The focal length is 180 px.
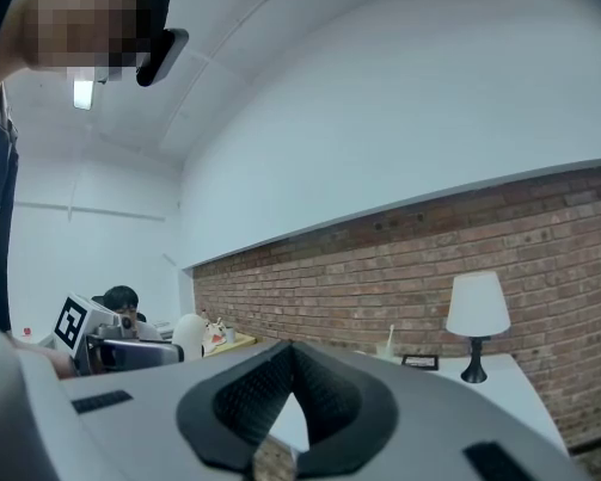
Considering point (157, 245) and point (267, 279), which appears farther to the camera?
point (157, 245)

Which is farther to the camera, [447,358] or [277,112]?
[277,112]

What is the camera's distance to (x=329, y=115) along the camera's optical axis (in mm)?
888

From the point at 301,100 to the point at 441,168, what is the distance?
95.1 centimetres

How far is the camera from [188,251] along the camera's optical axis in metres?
1.969

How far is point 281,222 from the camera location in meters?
1.030

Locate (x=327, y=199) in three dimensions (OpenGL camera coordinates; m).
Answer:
(0.131, 0.196, -0.850)

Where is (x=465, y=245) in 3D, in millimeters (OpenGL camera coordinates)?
(664, -9, -573)

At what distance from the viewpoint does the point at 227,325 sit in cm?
156.8

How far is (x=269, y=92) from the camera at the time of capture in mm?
1259

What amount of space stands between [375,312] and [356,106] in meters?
1.026

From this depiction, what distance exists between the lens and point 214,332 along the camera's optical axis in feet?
4.080

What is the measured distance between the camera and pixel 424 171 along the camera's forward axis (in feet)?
1.934

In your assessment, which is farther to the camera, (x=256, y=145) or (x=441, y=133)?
(x=256, y=145)

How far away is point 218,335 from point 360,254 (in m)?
1.181

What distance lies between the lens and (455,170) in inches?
20.32

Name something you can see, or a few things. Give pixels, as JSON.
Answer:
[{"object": "lamp", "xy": [479, 308]}, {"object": "small glass", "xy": [384, 347]}]

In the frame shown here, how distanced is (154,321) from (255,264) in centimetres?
176.4
